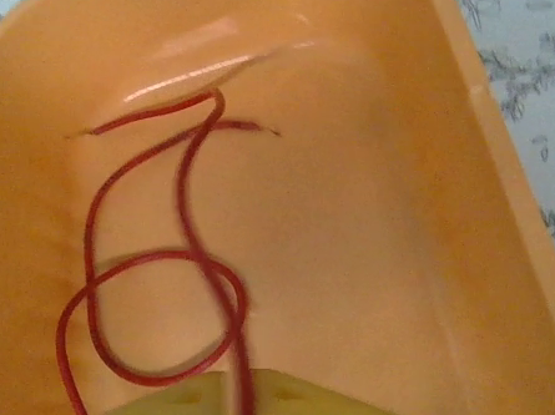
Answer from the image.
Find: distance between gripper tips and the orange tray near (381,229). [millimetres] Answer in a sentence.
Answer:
Distance from the claw tips to the orange tray is estimated at 103 mm.
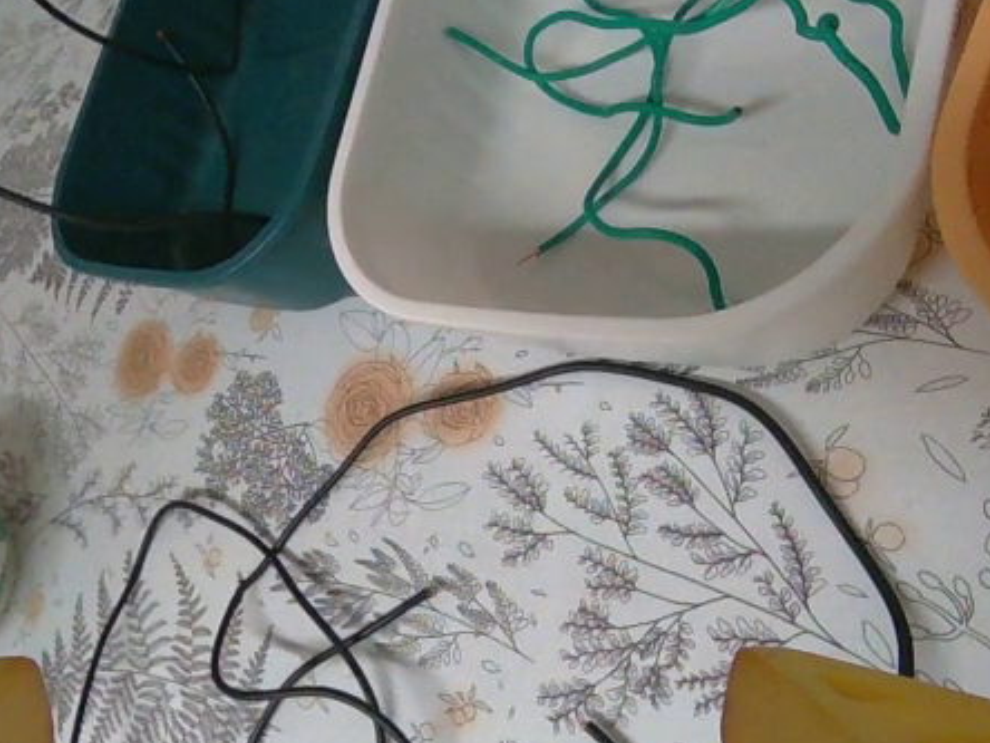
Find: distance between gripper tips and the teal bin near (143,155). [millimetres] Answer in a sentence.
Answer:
Distance from the claw tips to the teal bin is estimated at 358 mm.
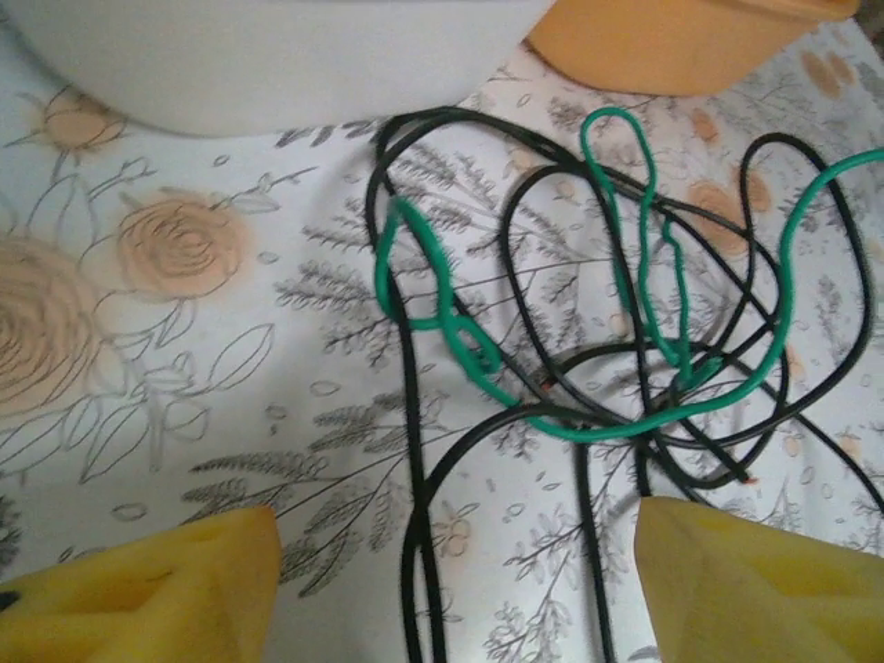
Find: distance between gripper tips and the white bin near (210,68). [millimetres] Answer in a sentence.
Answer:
Distance from the claw tips to the white bin near (210,68) is estimated at 105 mm.
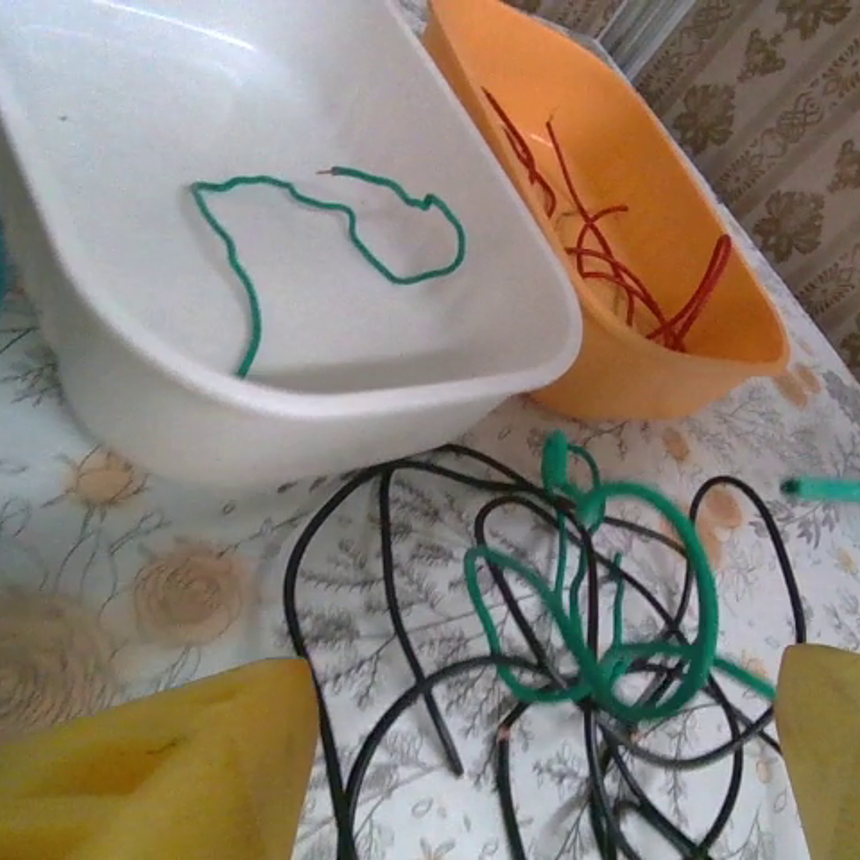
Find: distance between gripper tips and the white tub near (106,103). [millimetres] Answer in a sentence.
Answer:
Distance from the claw tips to the white tub is estimated at 273 mm.
